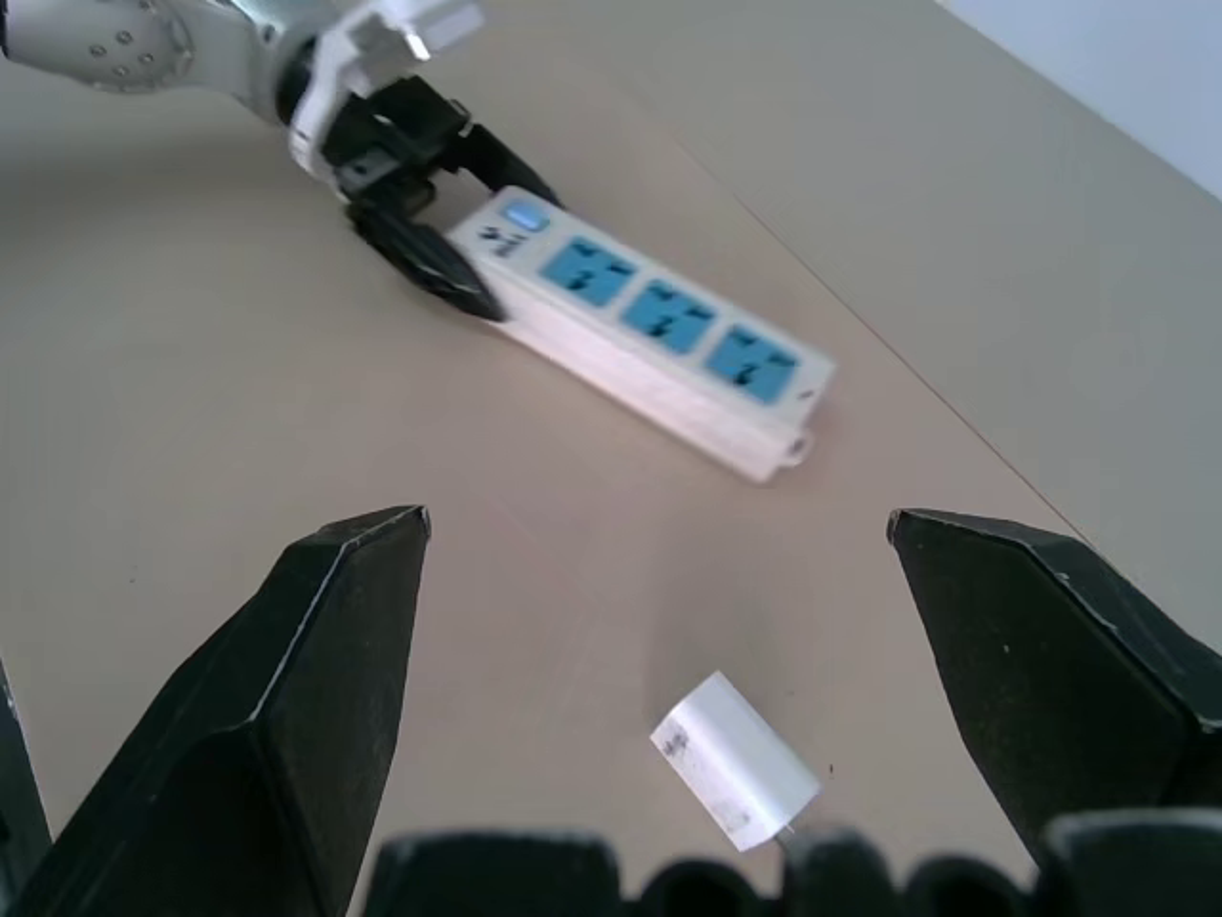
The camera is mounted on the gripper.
the power strip located at (697, 363) - width = 65 mm
the power strip located at (697, 363) camera depth = 323 mm
the power strip located at (697, 363) span = 178 mm
